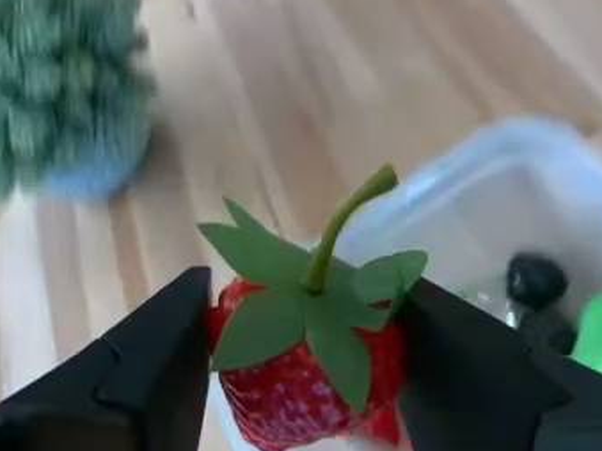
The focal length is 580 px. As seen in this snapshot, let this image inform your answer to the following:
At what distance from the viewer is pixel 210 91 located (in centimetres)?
39.8

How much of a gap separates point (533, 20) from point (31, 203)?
1.177 ft

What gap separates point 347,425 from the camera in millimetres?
92

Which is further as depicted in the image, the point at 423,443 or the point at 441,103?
the point at 441,103

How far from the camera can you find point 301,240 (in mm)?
321

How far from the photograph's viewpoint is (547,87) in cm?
30.8

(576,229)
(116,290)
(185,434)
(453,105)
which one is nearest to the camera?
(185,434)

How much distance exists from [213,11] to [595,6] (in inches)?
10.19

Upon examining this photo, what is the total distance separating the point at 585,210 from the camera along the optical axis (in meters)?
0.276

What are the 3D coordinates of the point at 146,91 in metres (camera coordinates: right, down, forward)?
(-0.096, -0.083, 0.346)

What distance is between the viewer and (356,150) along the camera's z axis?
1.096 feet

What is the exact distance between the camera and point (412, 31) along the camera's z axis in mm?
356

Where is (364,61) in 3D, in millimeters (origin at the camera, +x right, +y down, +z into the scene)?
(39, -103, 359)

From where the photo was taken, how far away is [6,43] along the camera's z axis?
0.289m

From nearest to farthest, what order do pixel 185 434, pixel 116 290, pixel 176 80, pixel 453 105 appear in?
pixel 185 434
pixel 453 105
pixel 116 290
pixel 176 80

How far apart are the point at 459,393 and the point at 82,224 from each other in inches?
14.00

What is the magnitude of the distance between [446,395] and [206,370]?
0.037 m

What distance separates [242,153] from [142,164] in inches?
3.07

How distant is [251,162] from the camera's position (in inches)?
14.07

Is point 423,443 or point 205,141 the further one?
point 205,141

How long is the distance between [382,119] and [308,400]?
26.6 cm

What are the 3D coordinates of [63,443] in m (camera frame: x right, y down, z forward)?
(-0.016, 0.015, 0.038)
